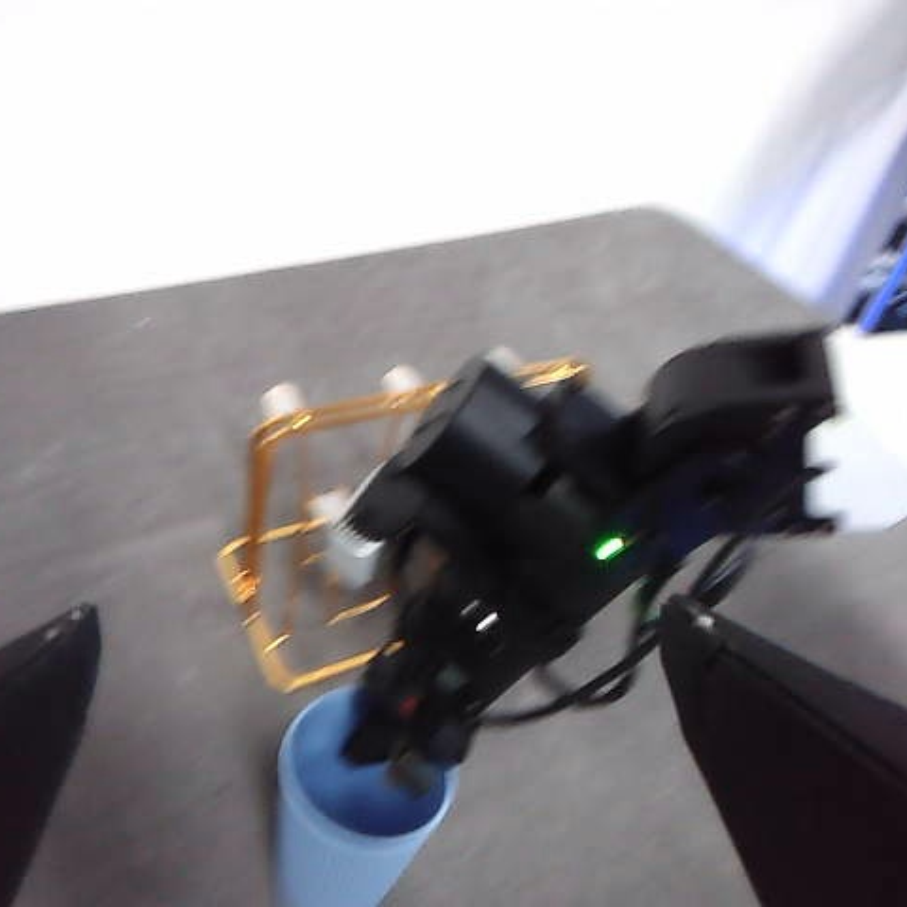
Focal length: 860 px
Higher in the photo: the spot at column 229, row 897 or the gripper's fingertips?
In the photo, the gripper's fingertips appear higher than the spot at column 229, row 897.
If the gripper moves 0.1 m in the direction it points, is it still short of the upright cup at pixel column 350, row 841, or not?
yep
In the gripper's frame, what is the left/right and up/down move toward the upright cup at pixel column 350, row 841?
Move the gripper 14 mm left and 219 mm down.
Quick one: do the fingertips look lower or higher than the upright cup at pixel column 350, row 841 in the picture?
The fingertips are higher in the picture.
